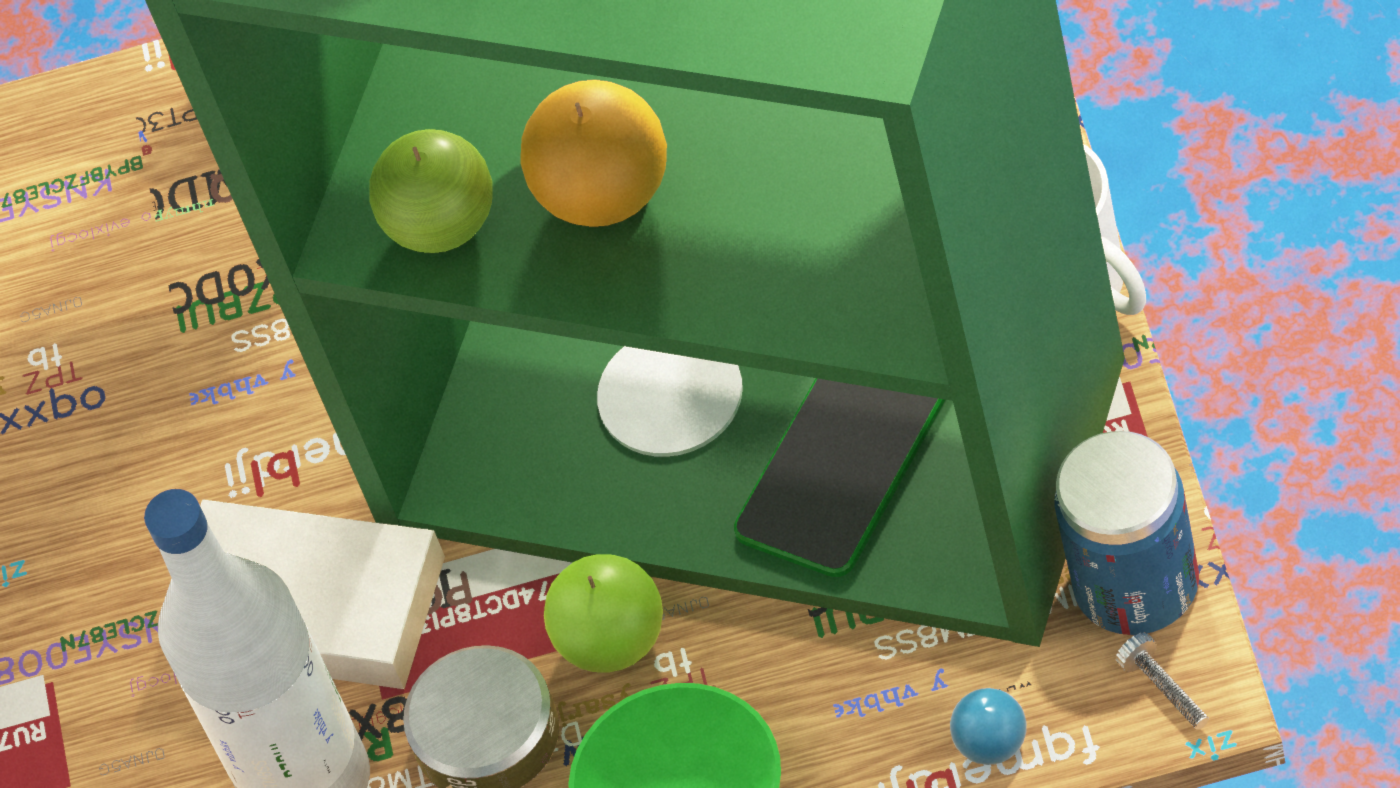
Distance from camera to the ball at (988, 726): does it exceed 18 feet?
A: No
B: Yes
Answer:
A
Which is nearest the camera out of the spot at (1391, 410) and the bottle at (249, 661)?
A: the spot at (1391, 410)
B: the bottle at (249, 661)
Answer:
B
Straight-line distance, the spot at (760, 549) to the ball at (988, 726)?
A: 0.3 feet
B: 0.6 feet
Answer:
B
